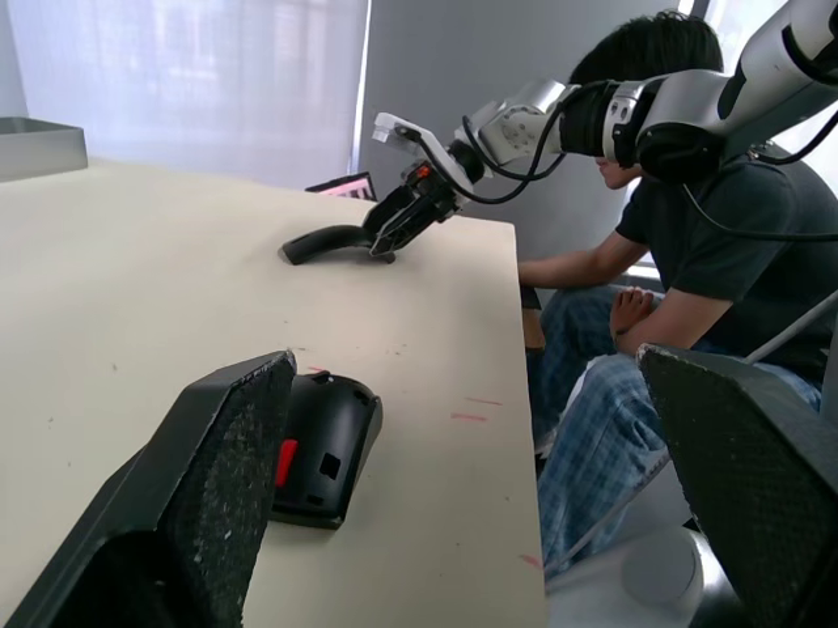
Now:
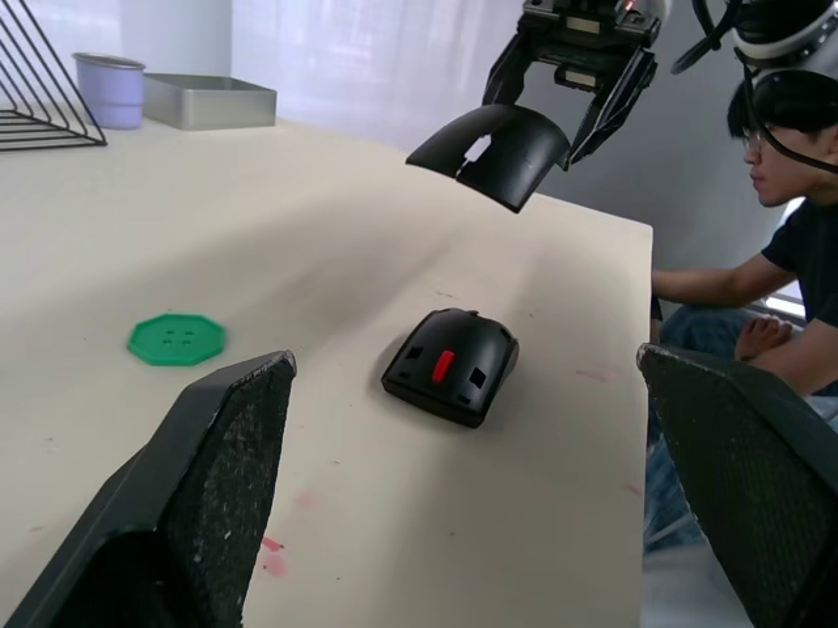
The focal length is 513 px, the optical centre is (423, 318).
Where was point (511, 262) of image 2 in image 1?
[372, 291]
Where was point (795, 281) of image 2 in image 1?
[648, 252]
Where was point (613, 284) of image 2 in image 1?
[482, 297]
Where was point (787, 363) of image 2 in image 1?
[657, 330]
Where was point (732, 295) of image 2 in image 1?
[598, 273]
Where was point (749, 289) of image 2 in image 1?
[611, 266]
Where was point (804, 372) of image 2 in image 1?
[671, 338]
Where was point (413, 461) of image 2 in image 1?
[257, 603]
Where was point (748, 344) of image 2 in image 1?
[619, 318]
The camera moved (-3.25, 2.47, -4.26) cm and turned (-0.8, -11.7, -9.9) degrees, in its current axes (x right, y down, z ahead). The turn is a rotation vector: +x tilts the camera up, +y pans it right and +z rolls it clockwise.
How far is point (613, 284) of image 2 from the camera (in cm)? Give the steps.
Same point in image 1: (482, 297)
Lens distortion: small
With the camera's turn undone = (482, 297) rotated by (0.8, 11.7, 9.9) degrees = (595, 309)
Shift in y = 309 - 284 = 25 px
Pixels from centre = 309 - 318 = -9 px
Depth = (focal length × move down - pixels from centre × move ahead) / shift = (513 × 2.47 - (-9) × (-4.26)) / 25 = (1267.11 - 38.34) / 25 = 1228.77 / 25 = 49.2 cm
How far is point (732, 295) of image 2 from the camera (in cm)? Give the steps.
Same point in image 1: (598, 273)
Lens distortion: small
With the camera's turn undone = (598, 273) rotated by (0.8, 11.7, 9.9) degrees = (732, 304)
Shift in y = 304 - 295 = 9 px, too small to triangulate
Depth by eye ≈ 108.9 cm
